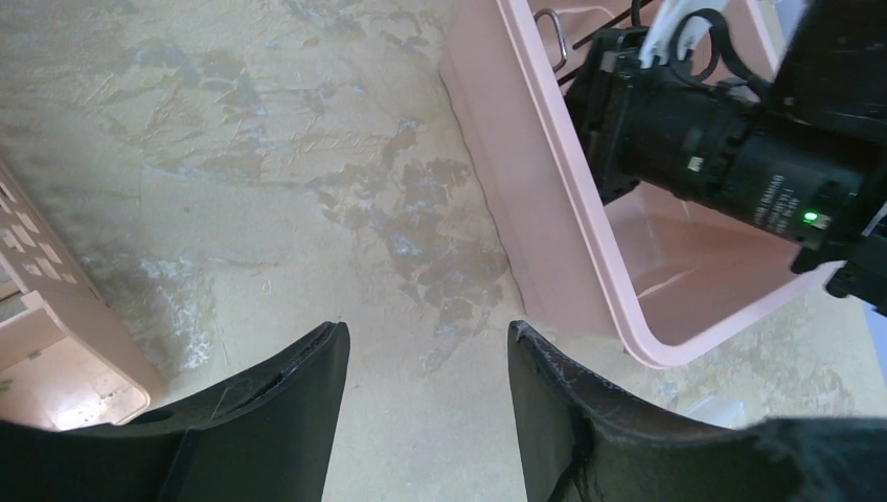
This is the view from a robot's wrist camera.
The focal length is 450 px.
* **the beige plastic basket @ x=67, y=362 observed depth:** 260 millimeters
